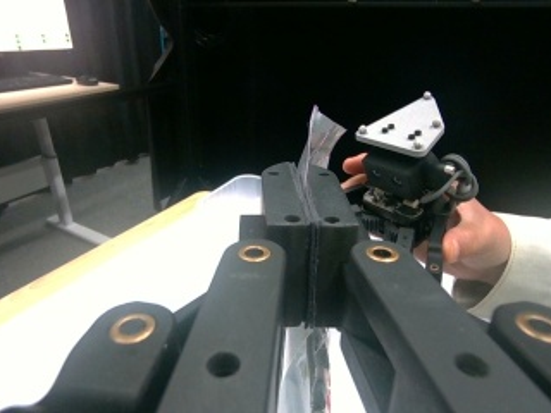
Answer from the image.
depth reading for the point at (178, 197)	1.51 m
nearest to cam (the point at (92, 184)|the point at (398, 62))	the point at (398, 62)
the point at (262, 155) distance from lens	1.27 m
